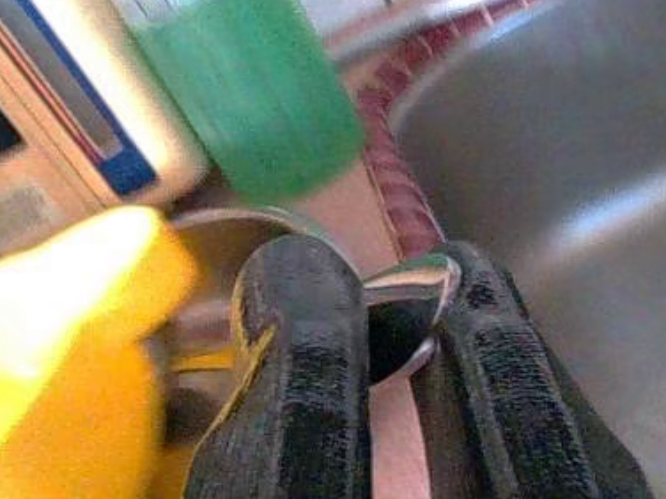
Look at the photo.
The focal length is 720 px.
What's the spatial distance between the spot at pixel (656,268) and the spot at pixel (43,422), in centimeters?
33.0 cm
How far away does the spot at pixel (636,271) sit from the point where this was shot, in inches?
15.0 in
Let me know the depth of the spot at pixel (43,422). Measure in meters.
0.138 m
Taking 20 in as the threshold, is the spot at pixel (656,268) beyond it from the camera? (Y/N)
N
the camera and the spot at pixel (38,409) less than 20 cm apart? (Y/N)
Y
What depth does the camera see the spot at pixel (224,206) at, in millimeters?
290 mm
